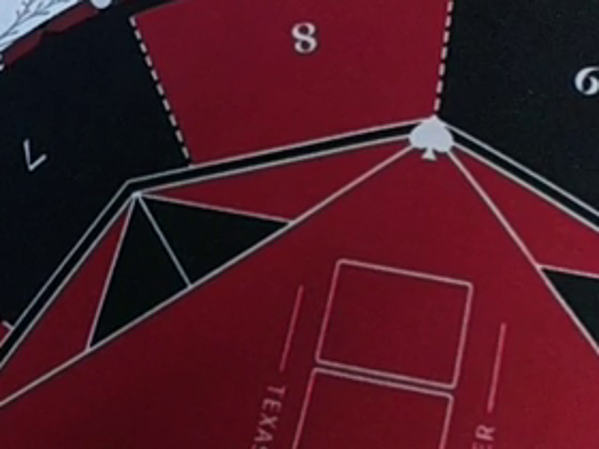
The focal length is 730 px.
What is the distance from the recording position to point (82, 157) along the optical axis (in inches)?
10.55

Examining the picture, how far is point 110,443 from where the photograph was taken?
0.742ft

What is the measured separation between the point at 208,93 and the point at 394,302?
106mm

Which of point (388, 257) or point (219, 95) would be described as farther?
point (219, 95)

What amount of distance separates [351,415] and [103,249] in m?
0.104

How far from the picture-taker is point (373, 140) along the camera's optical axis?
0.258 m

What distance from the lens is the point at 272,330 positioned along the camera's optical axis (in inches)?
9.29

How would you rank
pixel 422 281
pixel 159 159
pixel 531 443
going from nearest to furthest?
pixel 531 443, pixel 422 281, pixel 159 159

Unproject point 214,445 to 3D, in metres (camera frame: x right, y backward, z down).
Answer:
(-0.026, -0.223, 0.070)

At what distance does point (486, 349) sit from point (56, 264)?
0.152m

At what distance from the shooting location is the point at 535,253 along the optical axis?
0.237 metres

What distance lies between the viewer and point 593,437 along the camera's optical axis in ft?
0.698

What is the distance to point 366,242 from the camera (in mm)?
244

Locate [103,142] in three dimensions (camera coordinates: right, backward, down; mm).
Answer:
(-74, -269, -31)

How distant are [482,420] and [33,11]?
24.9 centimetres

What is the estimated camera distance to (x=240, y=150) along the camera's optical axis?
261mm

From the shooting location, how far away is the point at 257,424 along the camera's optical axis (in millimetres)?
225

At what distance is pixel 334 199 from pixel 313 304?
3.8cm

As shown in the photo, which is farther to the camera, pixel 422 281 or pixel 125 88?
pixel 125 88

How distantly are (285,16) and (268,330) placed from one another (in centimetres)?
12.6

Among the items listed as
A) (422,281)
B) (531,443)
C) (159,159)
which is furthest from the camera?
(159,159)

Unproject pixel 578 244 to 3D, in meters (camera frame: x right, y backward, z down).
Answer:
(0.095, -0.236, 0.007)

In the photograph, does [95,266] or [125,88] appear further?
[125,88]
